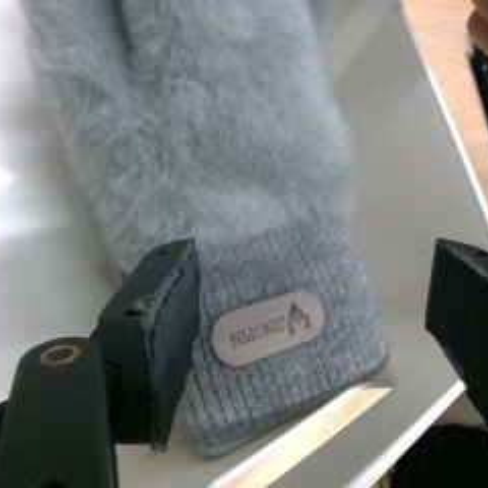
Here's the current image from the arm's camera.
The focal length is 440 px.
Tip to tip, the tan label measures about 4.2 cm.
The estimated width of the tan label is 1.8 cm.
